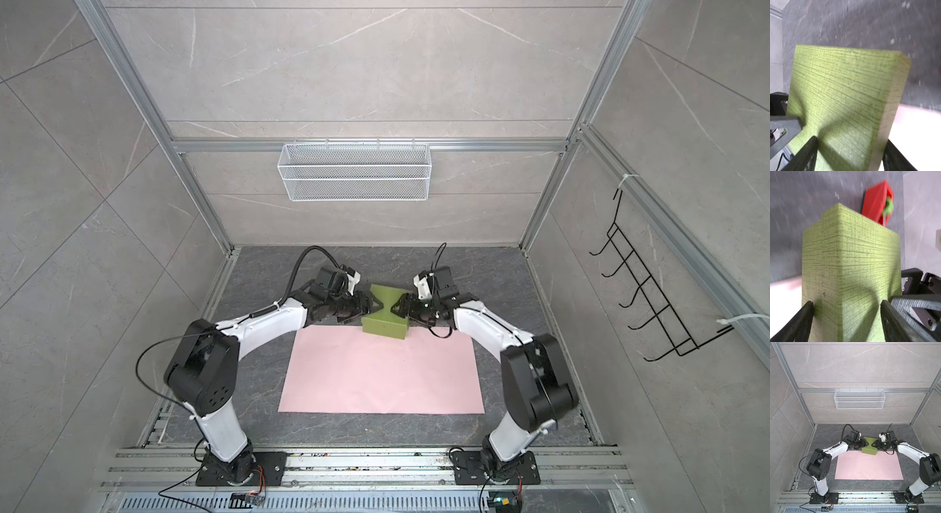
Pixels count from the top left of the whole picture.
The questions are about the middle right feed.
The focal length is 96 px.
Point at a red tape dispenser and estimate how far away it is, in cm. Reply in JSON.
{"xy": [876, 203], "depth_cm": 23.1}
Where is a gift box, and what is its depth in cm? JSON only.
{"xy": [851, 259], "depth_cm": 7.0}
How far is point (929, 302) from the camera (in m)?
0.11
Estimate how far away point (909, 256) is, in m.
0.60
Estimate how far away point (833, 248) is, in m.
0.07
